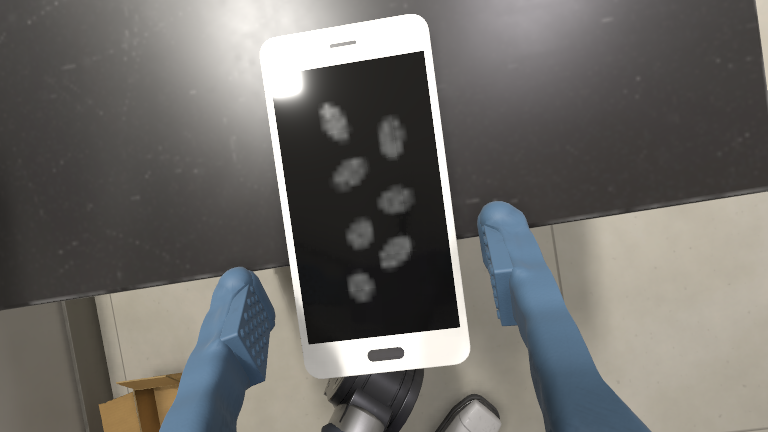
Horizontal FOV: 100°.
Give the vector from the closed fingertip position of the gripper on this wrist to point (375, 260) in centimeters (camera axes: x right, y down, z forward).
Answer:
(0.1, 0.0, 1.4)

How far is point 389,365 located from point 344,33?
0.151 meters

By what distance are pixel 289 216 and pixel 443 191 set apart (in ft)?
0.232

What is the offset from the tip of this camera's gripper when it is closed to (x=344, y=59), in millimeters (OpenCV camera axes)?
(-12, -90, 11)

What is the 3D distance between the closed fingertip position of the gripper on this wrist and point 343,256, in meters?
0.020

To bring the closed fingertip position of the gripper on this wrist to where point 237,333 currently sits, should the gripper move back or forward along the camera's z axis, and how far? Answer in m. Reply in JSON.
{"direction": "back", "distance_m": 0.035}

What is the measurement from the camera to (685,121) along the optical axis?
14.2cm

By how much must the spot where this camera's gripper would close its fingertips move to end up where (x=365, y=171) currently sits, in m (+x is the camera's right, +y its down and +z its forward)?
(-0.003, -0.040, 0.013)

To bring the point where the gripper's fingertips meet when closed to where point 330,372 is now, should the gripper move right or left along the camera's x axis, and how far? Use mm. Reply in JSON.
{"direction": "left", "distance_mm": 19}

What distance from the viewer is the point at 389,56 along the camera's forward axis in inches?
5.68

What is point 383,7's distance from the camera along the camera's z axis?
0.147m

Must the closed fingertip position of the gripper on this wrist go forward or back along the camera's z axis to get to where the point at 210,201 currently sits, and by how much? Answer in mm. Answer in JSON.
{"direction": "forward", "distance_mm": 21}

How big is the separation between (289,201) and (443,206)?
2.75 inches

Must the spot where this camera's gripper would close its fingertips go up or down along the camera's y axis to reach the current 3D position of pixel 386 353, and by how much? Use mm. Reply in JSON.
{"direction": "down", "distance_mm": 43}

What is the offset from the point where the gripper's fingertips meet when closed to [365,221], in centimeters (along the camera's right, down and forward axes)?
(-0.3, -1.8, 1.3)

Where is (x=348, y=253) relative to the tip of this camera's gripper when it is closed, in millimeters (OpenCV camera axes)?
(-11, -3, 14)

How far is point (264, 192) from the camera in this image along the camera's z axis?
0.503 ft

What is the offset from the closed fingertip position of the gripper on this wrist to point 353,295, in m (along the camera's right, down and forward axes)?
(-0.009, 0.016, 0.015)

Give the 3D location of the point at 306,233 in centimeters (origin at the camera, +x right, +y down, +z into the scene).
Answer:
(-3.5, 0.8, 14.9)

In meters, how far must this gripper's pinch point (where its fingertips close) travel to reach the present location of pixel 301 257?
0.036
